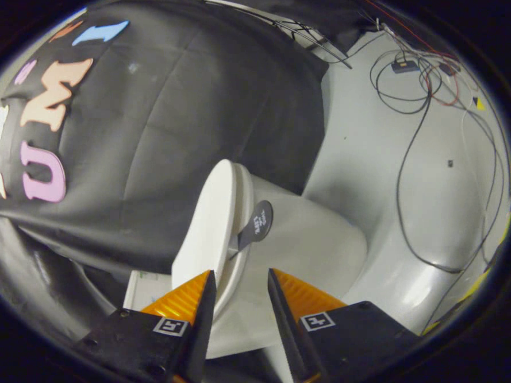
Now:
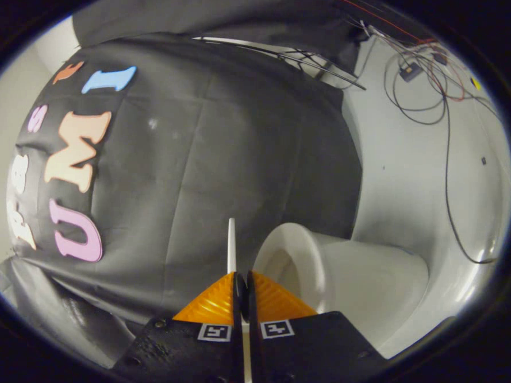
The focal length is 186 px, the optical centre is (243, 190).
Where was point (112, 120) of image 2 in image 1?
[92, 65]
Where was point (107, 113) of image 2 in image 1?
[90, 59]
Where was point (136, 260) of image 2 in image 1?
[97, 198]
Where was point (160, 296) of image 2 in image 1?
[115, 234]
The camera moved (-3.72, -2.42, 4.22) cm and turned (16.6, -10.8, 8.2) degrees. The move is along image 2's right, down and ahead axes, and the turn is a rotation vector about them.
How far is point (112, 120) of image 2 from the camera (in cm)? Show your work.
Same point in image 1: (92, 65)
Lens distortion: too large to triangulate
Estimated depth ~ 52.6 cm
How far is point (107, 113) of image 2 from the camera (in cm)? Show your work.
Same point in image 1: (90, 59)
Lens distortion: too large to triangulate
Estimated depth ~ 52.4 cm
